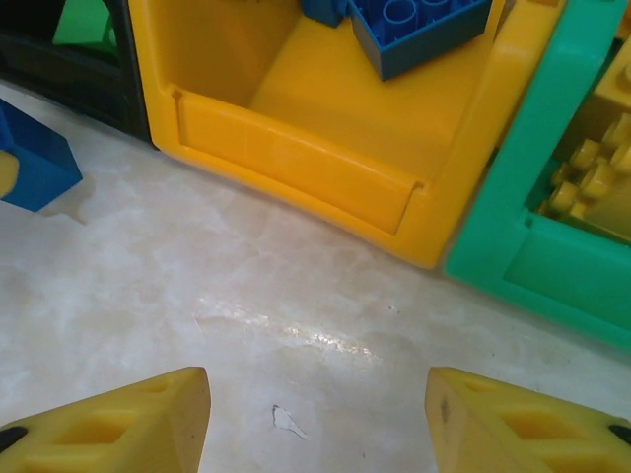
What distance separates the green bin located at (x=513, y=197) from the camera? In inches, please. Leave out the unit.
3.8
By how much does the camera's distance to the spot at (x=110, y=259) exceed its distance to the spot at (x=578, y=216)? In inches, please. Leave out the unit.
3.0
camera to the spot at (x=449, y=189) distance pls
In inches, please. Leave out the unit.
4.1
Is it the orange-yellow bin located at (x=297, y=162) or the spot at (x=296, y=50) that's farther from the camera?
spot at (x=296, y=50)
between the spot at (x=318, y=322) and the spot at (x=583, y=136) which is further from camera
spot at (x=318, y=322)
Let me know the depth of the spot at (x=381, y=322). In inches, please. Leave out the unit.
5.9
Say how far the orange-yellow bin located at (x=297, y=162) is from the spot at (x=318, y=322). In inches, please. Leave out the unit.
2.6
